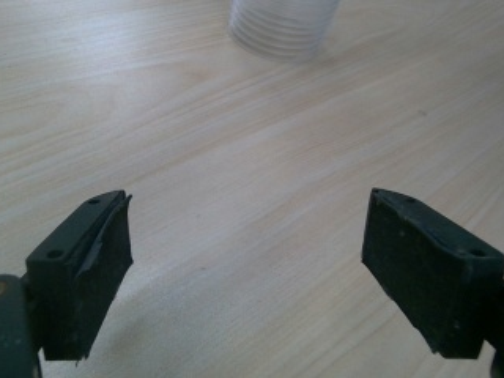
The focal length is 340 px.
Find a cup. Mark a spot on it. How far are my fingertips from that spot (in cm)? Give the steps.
Where the fingertips would meet: at (245, 208), depth ≈ 11.2 cm
Cup: at (277, 27), depth ≈ 21.2 cm
Ahead = object depth - fingertip depth = 21.2 - 11.2 = 10.0 cm
Right of the fingertips ≈ 3.0 cm
Down from the fingertips ≈ -10.7 cm
Straight-line distance = sqrt(ahead^2 + right^2 + down^2) = sqrt(10.0^2 + 3.0^2 + (-10.7)^2) = 14.9 cm
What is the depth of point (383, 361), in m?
0.131
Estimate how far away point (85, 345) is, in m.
0.069
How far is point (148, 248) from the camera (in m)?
0.140
